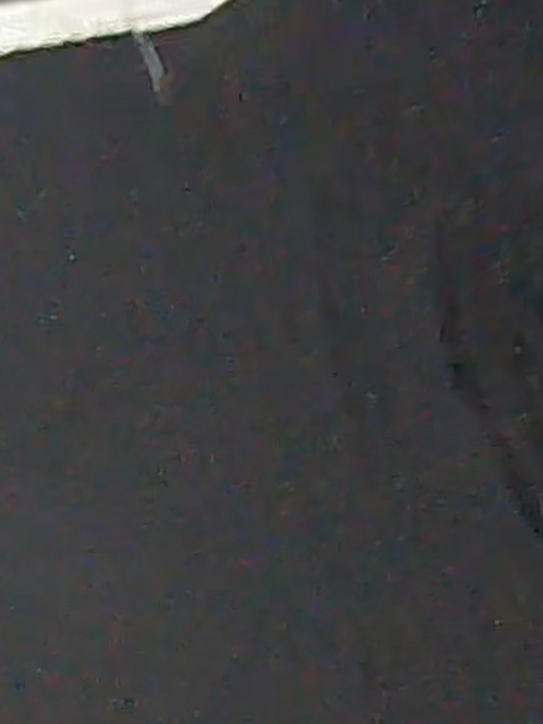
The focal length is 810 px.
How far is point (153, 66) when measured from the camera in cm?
149.2

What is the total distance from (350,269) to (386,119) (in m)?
0.222

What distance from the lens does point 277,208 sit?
1470mm

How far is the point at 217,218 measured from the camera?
151.1 cm

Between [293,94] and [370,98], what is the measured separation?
0.125 metres

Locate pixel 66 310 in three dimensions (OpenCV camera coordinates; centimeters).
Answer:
(-38.9, -8.6, 155.3)

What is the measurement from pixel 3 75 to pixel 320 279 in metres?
0.643

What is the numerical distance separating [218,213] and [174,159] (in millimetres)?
124

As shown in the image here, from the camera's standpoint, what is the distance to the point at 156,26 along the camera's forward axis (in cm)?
155.3

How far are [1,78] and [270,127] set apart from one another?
0.472 meters

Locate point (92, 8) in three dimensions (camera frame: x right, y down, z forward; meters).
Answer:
(-0.318, -0.582, 1.550)

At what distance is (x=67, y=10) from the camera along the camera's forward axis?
5.076 feet

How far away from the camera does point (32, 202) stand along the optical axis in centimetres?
153.9

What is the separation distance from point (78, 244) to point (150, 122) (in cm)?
24.2

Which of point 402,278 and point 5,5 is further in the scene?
point 5,5

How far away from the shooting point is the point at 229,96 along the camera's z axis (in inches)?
57.85

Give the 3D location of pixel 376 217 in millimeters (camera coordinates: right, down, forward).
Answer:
(161, -216, 1419)

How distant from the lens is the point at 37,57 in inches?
59.28

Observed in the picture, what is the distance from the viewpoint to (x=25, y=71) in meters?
1.509

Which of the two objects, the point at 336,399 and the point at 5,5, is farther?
the point at 5,5
